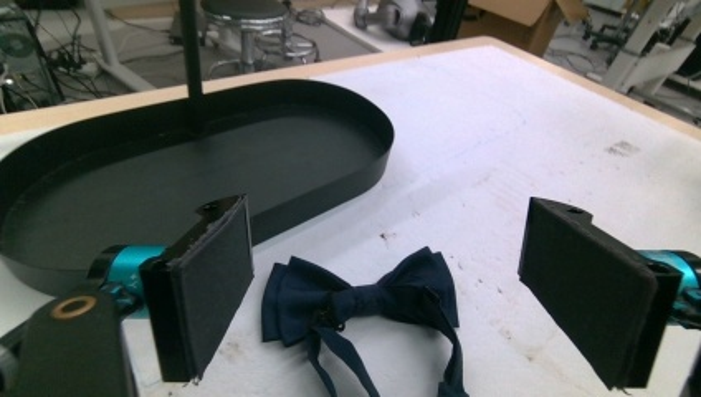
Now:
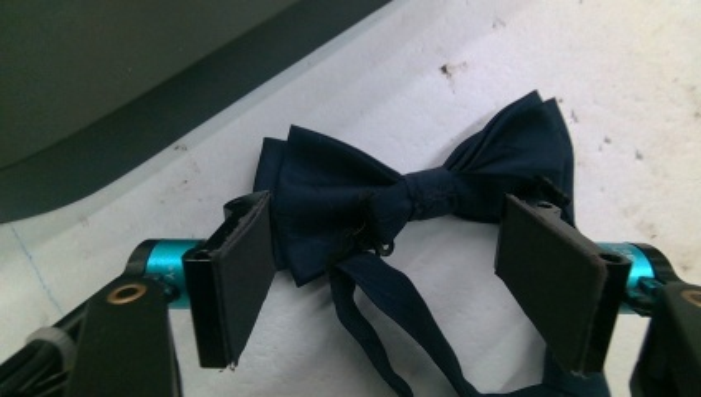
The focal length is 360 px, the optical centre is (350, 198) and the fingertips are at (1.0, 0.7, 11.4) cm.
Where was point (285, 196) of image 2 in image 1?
[282, 293]
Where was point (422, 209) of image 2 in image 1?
[362, 304]
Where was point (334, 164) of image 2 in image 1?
[314, 278]
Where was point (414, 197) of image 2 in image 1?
[357, 297]
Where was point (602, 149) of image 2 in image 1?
[477, 286]
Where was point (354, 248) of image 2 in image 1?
[321, 325]
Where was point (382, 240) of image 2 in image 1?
[338, 321]
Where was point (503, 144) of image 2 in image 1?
[410, 274]
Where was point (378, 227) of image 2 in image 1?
[335, 312]
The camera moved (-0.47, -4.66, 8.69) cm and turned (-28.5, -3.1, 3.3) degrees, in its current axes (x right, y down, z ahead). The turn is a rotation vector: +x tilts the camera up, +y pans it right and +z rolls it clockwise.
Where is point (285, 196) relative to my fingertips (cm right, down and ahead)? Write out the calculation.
Same point in image 1: (282, 293)
Lens distortion: small
With the camera's turn undone = (282, 293) rotated by (28.5, 3.1, -3.3) degrees = (303, 113)
Shift in y = 113 - 196 = -83 px
Pixels from centre = 113 - 198 = -85 px
Depth = (focal length * move down - pixels from centre * move ahead) / shift = (360 * (-4.66) - (-85) * 8.69) / (-83) = (-1677.6 - (-738.65)) / (-83) = -938.95 / (-83) = 11.3 cm
Right of the camera = (x - centre x) * depth / focal length = (285 - 350) * 11.3 / 360 = -2.0 cm
Down from the camera = (y - centre y) * depth / focal length = (196 - 198) * 11.3 / 360 = -0.1 cm
Offset = (right, down, depth) - fingertips = (-2.0, -0.1, 11.3) - (1.0, 0.7, 11.4) = (-3.0, -0.8, -0.1) cm
Between the fingers? maybe
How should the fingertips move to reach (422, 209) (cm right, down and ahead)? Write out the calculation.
Same point in image 1: (362, 304)
Lens distortion: small
With the camera's turn undone = (362, 304) rotated by (28.5, 3.1, -3.3) degrees = (382, 120)
Shift in y = 120 - 209 = -89 px
Pixels from centre = 120 - 198 = -78 px
Depth = (focal length * move down - pixels from centre * move ahead) / shift = (360 * (-4.66) - (-78) * 8.69) / (-89) = (-1677.6 - (-677.82)) / (-89) = -999.78 / (-89) = 11.2 cm
Right of the camera = (x - centre x) * depth / focal length = (422 - 350) * 11.2 / 360 = 2.2 cm
Down from the camera = (y - centre y) * depth / focal length = (209 - 198) * 11.2 / 360 = 0.3 cm
Offset = (right, down, depth) - fingertips = (2.2, 0.3, 11.2) - (1.0, 0.7, 11.4) = (1.2, -0.4, -0.2) cm
Between the fingers? yes
